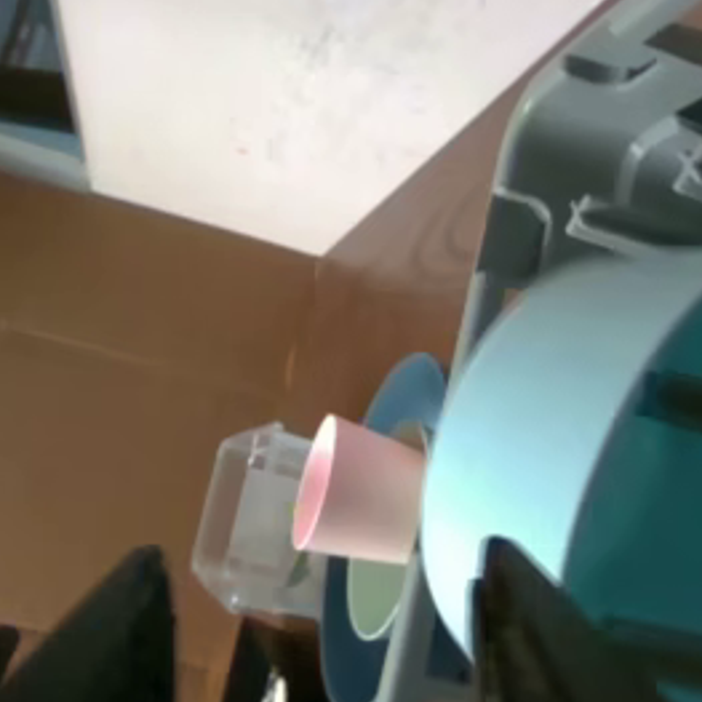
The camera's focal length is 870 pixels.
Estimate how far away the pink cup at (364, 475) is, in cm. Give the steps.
Real size ≈ 6.5 cm
Opposite edges: (348, 556), (373, 432)
Apparent size = sqrt((373 - 348)^2 + (556 - 432)^2) = 126 px
Depth = focal length * real size / apparent size = 870 * 6.5 / 126 = 44.9 cm
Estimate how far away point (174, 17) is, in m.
0.679
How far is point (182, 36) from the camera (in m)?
0.707
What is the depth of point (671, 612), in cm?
21.4
